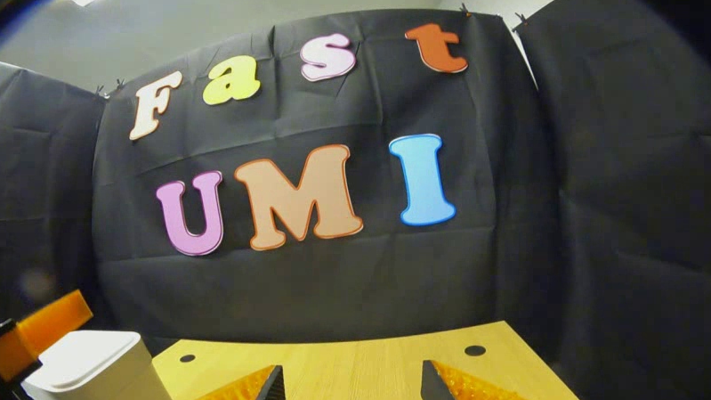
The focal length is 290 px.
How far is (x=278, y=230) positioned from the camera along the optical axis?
2.792 feet

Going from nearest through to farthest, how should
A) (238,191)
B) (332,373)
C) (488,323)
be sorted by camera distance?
(332,373)
(488,323)
(238,191)

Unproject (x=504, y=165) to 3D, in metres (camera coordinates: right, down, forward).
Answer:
(0.468, -0.150, 0.848)

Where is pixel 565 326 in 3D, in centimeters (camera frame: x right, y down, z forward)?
(75.5, 43.4, 74.2)

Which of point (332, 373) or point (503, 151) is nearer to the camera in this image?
point (332, 373)

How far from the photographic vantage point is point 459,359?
0.534 m

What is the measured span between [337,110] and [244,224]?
1.648ft

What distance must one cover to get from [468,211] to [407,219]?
0.188m

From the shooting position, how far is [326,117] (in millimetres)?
904

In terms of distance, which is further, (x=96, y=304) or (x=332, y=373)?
(x=96, y=304)

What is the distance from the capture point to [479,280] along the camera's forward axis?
788 millimetres

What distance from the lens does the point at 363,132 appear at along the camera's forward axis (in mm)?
885

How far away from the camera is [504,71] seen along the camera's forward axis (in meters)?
0.907

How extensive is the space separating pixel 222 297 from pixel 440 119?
95.0 cm

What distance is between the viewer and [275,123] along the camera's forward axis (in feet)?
2.995

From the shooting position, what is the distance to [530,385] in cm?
36.7

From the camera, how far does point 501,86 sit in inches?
35.07

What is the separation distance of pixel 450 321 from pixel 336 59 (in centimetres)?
105.3

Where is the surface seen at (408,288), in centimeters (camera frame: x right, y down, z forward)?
(15.4, 27.9, 79.5)

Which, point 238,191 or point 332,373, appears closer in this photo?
point 332,373

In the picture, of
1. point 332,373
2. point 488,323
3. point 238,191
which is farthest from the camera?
point 238,191

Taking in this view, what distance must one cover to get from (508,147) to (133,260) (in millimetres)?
1405

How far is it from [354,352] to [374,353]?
0.178 ft
